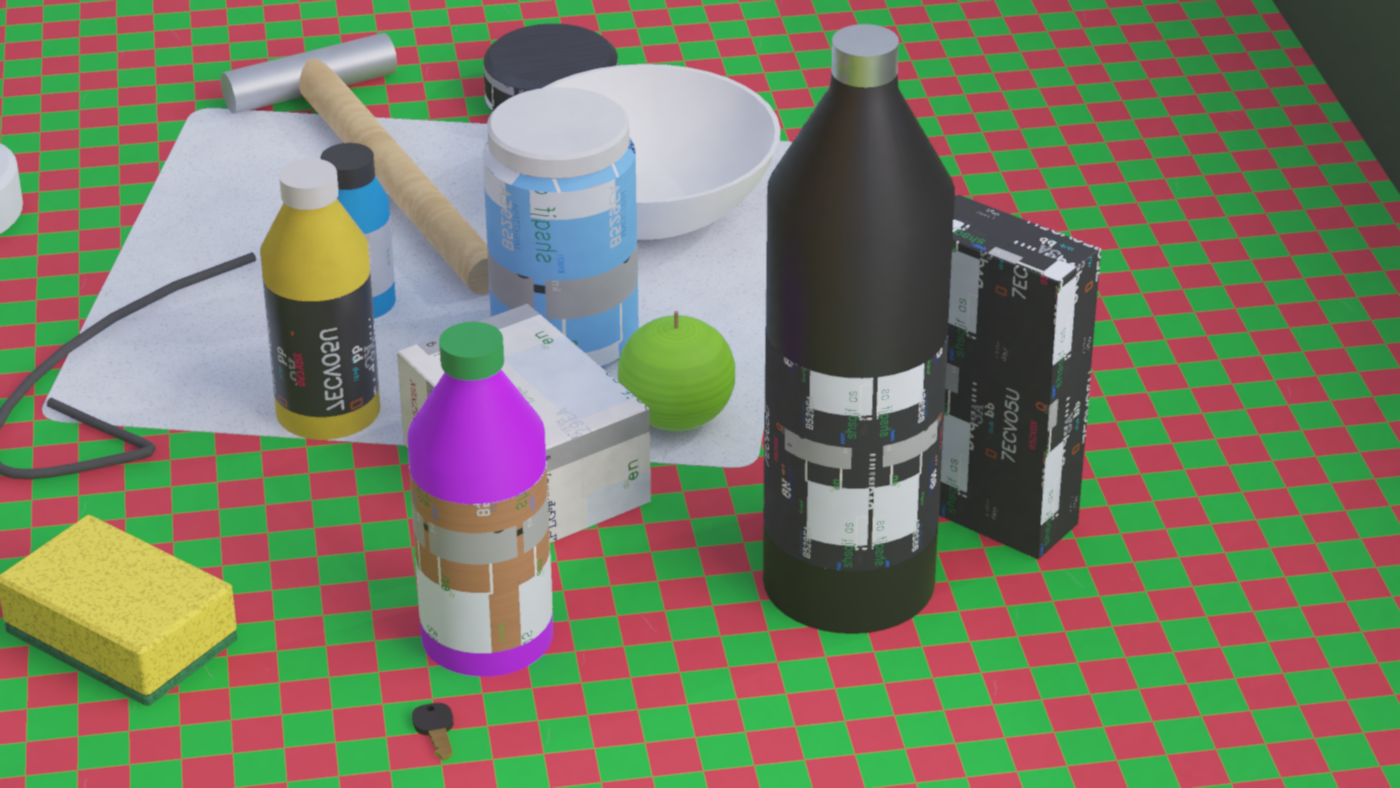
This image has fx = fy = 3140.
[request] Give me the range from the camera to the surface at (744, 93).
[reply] The camera is 190 cm from the surface at (744, 93).
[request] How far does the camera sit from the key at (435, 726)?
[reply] Maybe 150 cm.
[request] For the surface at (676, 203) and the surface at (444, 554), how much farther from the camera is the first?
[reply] By about 30 cm.
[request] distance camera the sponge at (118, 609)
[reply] Close to 152 cm.
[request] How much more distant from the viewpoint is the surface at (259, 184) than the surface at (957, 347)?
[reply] It's 34 cm farther away.
